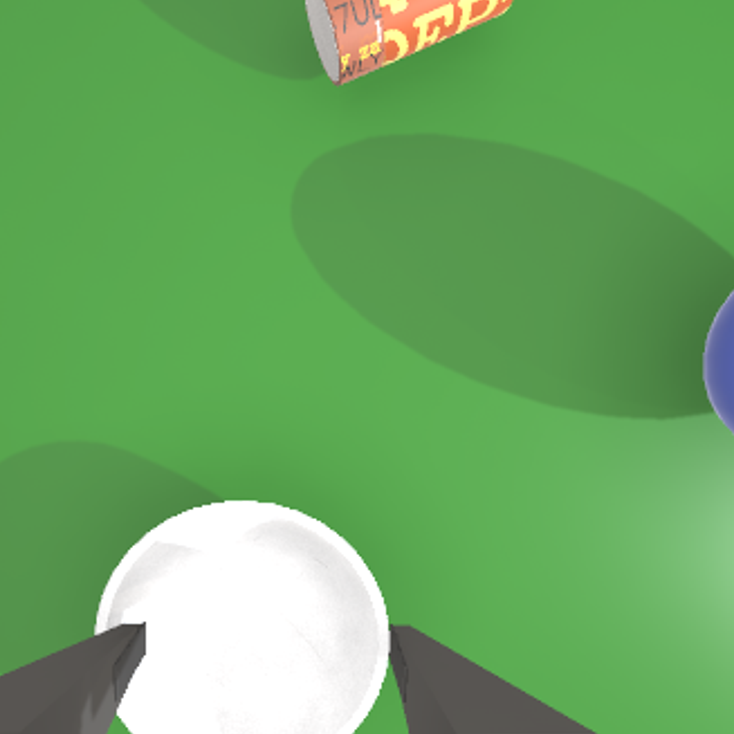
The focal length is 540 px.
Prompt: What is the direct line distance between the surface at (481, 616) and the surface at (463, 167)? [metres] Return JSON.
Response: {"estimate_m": 0.142}

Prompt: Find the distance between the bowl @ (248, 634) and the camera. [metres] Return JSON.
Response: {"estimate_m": 0.160}

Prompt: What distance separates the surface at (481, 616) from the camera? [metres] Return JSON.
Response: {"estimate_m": 0.174}

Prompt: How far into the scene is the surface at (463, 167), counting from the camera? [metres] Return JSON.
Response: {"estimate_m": 0.178}

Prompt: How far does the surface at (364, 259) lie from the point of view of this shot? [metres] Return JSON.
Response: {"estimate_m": 0.173}

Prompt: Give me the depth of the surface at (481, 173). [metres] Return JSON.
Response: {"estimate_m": 0.178}

